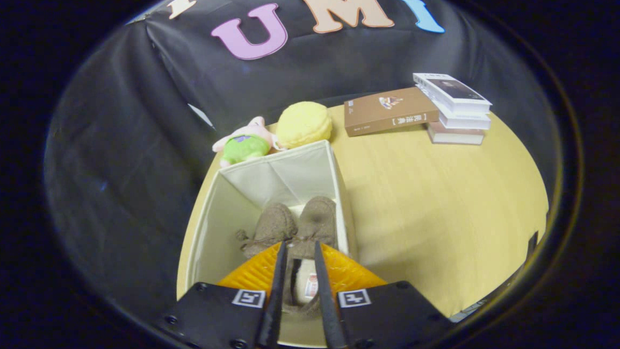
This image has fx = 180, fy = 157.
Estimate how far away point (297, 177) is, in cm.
29.4
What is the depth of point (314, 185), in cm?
31.0
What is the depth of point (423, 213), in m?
0.275
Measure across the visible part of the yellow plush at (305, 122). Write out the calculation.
Physical size ~ 15.1 cm
Edges: (276, 130), (330, 116)
Apparent size = sqrt((330 - 276)**2 + (130 - 116)**2) = 56 px
